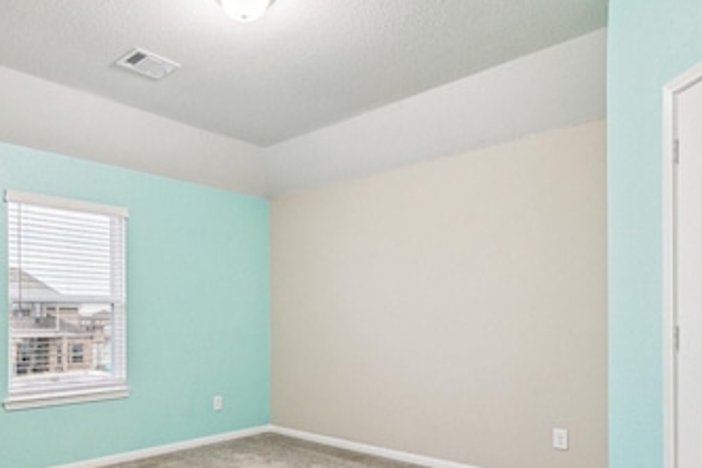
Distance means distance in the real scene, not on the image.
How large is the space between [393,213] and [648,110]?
2258mm

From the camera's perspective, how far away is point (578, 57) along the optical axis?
11.1ft

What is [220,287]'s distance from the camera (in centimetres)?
492

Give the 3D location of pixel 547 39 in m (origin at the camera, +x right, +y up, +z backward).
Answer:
(1.04, 1.04, -3.29)

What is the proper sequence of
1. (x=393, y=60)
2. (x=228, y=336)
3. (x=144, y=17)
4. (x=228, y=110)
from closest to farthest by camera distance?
1. (x=144, y=17)
2. (x=393, y=60)
3. (x=228, y=110)
4. (x=228, y=336)

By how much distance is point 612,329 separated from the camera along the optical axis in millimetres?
2692

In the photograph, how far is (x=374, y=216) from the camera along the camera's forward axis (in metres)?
4.72

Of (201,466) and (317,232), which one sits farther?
(317,232)

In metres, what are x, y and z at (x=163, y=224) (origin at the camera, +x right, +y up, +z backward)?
(-1.67, 0.07, -4.51)

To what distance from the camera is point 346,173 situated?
486 cm

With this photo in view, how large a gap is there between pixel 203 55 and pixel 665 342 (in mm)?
2795

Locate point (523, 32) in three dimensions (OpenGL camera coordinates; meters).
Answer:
(0.89, 1.05, -3.21)

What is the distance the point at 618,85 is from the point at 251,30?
1.85 m

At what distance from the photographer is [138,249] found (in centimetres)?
429

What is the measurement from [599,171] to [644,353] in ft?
4.94

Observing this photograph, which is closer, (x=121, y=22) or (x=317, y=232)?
(x=121, y=22)

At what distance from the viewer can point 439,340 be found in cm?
420

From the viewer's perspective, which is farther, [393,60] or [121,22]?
[393,60]

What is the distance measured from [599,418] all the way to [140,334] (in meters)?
3.44

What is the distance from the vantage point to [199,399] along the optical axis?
15.0ft

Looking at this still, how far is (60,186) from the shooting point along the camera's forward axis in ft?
12.6

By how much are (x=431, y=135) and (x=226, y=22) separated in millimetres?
1831

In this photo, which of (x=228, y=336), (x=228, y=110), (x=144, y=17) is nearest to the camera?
(x=144, y=17)
